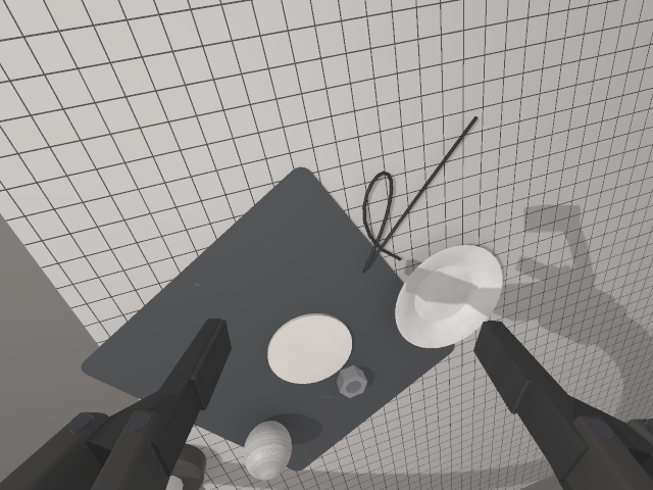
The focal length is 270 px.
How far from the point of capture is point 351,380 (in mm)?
328

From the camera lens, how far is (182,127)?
0.21 metres

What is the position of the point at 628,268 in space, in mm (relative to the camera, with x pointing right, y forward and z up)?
(448, 397, -36)

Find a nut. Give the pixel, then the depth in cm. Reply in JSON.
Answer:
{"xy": [351, 376], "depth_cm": 32.9}

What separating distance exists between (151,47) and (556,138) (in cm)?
38.6

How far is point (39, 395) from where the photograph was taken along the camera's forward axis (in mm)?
1011

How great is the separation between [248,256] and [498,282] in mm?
293

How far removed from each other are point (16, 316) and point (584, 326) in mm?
1522

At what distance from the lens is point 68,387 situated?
102.5 cm

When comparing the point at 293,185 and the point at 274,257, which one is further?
the point at 274,257

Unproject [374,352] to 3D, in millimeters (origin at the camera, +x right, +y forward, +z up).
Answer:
(62, 343, -138)

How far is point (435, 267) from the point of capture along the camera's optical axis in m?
0.30

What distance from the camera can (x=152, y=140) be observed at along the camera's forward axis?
20.9 cm

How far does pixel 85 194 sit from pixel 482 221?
383 mm

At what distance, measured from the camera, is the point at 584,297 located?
39.9 centimetres

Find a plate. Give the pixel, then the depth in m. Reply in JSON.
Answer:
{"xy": [448, 296], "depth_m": 0.330}

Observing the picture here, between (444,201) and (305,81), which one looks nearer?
(305,81)

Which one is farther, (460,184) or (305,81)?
(460,184)

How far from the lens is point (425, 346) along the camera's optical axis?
33.5cm

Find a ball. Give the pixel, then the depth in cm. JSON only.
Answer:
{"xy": [267, 450], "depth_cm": 30.0}

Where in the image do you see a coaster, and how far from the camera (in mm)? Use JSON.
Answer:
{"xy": [309, 348], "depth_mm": 312}
